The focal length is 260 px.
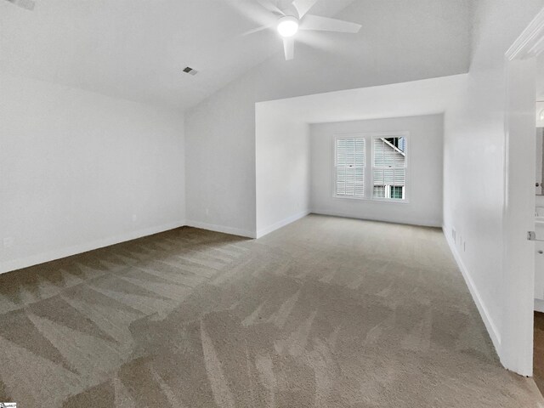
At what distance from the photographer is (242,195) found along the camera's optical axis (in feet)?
16.4

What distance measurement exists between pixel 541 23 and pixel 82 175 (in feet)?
16.9

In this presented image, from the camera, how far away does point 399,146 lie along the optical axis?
6250mm

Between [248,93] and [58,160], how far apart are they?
10.3 ft

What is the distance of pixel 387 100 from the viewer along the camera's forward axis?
4484 mm

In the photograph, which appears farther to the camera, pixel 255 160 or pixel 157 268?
pixel 255 160

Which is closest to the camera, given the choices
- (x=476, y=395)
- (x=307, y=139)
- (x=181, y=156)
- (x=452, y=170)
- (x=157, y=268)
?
(x=476, y=395)

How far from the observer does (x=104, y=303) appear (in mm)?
2596

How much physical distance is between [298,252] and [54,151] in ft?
12.7

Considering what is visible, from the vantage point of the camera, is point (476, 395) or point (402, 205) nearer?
point (476, 395)

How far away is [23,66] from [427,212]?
735 centimetres

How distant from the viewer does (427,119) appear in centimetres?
580

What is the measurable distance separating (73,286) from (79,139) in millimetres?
2323

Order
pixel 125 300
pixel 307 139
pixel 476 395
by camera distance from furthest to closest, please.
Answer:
1. pixel 307 139
2. pixel 125 300
3. pixel 476 395

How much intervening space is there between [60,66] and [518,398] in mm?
5415

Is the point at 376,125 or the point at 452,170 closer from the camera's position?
the point at 452,170

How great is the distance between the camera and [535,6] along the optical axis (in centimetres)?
138

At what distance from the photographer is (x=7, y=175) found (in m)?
3.33

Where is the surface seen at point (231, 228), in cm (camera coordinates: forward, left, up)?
(521, 80, -48)

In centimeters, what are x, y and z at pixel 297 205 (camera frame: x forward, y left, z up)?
(661, -63, -3)

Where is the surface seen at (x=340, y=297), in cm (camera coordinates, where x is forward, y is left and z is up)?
(270, -70, -96)

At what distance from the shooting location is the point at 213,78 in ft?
15.3

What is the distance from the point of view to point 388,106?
195 inches
